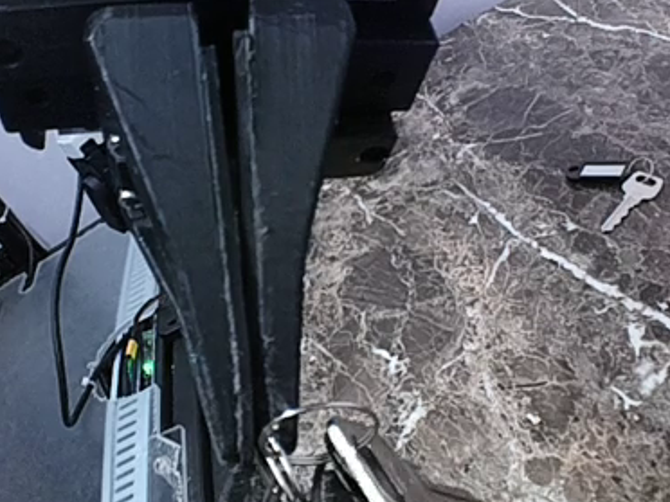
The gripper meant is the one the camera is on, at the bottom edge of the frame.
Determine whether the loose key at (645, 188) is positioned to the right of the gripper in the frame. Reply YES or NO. YES
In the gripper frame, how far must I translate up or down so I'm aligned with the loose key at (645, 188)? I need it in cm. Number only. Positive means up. -5.8
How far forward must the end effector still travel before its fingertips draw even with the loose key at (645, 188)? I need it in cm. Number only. 23.8
